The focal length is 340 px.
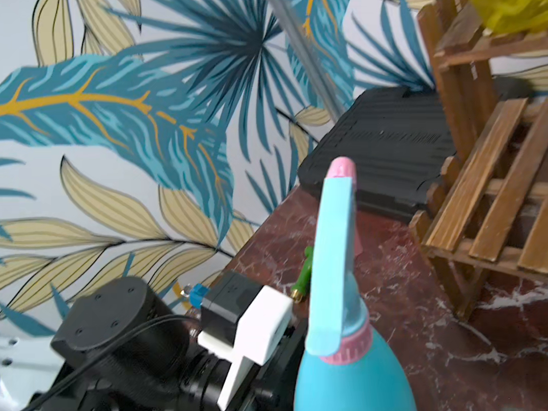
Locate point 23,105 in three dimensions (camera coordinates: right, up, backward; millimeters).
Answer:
(-385, 143, -639)

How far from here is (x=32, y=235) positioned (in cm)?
67.1

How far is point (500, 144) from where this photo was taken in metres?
0.336

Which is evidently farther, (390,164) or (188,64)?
(188,64)

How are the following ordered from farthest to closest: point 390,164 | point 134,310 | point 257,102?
point 257,102
point 390,164
point 134,310

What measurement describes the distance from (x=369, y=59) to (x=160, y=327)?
27.04 inches

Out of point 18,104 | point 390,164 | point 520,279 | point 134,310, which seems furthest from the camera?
point 18,104

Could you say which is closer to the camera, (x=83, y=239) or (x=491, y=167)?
(x=491, y=167)

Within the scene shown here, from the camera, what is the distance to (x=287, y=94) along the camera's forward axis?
88.2 centimetres

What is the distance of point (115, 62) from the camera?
0.692m

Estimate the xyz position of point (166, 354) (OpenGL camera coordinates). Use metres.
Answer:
(-0.074, -0.100, -0.256)

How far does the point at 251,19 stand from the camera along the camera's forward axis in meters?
0.810

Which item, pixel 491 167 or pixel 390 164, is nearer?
pixel 491 167

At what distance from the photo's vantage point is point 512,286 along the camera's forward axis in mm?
374

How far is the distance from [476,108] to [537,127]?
6.5 centimetres

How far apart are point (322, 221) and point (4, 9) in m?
0.678

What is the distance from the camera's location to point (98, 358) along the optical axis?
236 millimetres

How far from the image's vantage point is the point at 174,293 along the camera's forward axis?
0.815 meters

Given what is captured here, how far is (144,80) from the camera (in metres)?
0.720

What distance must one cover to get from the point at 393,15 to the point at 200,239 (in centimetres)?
58.8

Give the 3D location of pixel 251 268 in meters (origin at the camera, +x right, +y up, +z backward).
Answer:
(-0.041, -0.123, -0.730)

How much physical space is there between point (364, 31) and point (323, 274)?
696mm

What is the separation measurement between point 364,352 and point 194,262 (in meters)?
0.708
